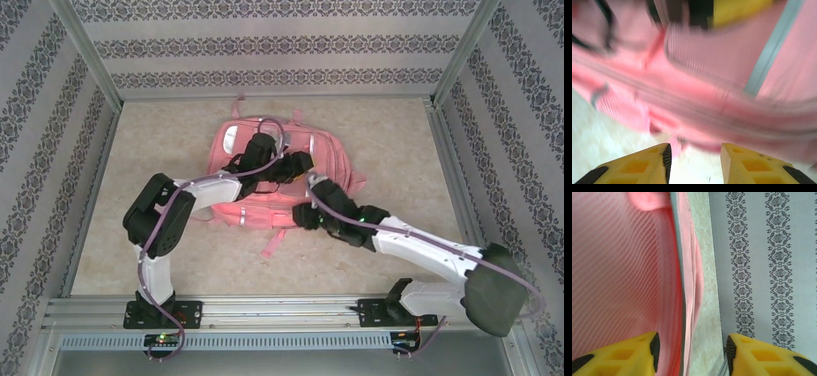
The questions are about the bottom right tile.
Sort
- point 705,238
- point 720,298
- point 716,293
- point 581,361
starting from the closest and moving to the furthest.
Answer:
point 581,361
point 705,238
point 716,293
point 720,298

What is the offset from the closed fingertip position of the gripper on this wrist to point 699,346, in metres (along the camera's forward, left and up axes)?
(0.302, -0.019, -0.126)

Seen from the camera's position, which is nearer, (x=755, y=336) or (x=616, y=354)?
(x=616, y=354)

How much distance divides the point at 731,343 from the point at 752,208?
57.1cm

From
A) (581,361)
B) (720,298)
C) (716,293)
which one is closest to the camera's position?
(581,361)

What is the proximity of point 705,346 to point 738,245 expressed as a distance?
1.244ft

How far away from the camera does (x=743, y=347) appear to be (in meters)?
0.072

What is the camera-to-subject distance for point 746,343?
7.7cm

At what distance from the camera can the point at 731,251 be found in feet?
1.928

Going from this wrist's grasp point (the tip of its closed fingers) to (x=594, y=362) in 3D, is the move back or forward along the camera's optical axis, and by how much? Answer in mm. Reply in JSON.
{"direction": "back", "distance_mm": 35}

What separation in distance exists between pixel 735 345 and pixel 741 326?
584mm

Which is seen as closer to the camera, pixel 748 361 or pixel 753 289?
pixel 748 361

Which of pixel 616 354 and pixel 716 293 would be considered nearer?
pixel 616 354

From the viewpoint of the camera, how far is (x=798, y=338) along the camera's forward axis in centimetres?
53.0

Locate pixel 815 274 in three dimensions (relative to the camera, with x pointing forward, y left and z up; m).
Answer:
(0.477, -0.397, 0.035)

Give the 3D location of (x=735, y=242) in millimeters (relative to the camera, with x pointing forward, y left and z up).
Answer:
(575, -166, 162)

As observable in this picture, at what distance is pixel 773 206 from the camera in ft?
1.640

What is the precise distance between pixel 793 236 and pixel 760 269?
0.145 meters

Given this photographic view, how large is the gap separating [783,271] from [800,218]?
0.172m

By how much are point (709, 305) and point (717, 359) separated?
7.75 inches

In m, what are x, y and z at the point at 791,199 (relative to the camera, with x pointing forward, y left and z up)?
(0.475, -0.317, 0.272)

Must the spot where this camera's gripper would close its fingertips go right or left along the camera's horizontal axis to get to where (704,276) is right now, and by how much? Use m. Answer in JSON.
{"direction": "right", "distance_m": 0.036}

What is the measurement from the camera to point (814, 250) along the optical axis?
0.469 metres

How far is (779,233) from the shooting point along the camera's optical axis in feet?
1.656

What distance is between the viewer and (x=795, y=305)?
1.691ft

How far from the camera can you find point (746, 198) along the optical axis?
53.3 cm

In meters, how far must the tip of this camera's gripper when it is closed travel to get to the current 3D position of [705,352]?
0.370
